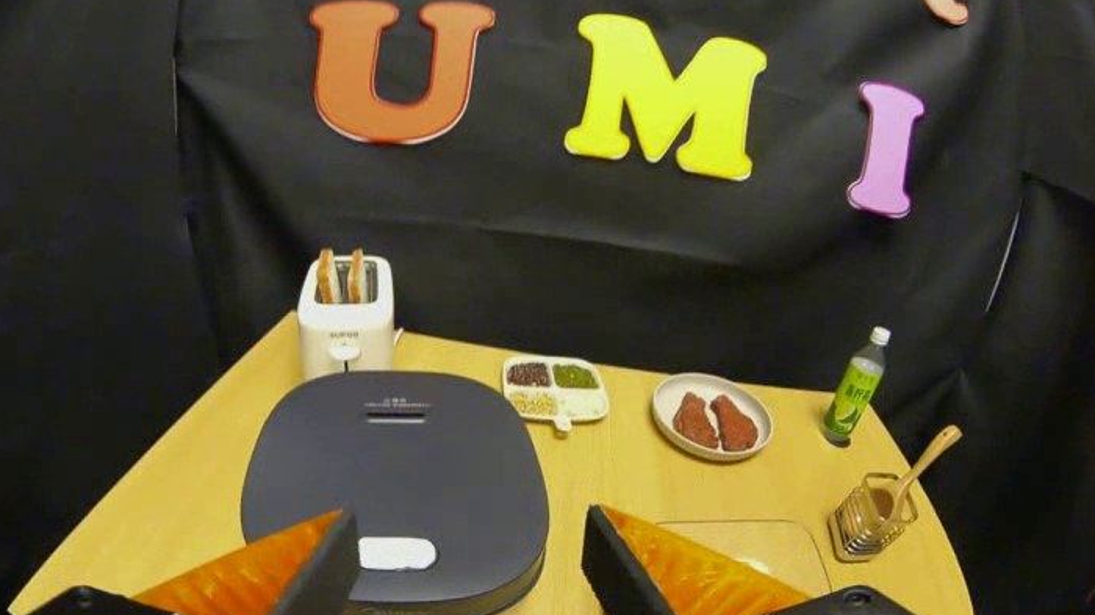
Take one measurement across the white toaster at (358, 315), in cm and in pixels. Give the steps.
Physical size ≈ 11.7 cm
Opposite edges: (297, 321), (393, 312)
Size in the image = √((393 − 297)² + (321 − 312)²) = 96 px
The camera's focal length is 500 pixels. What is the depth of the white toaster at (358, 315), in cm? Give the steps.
Distance = focal length × physical size / size in the image = 500 × 11.7 / 96 = 60.9 cm
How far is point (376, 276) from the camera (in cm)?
70.0
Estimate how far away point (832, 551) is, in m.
0.430
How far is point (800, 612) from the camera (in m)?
0.063
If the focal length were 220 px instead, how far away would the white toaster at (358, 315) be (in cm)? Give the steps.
Distance = focal length × physical size / size in the image = 220 × 11.7 / 96 = 26.8 cm
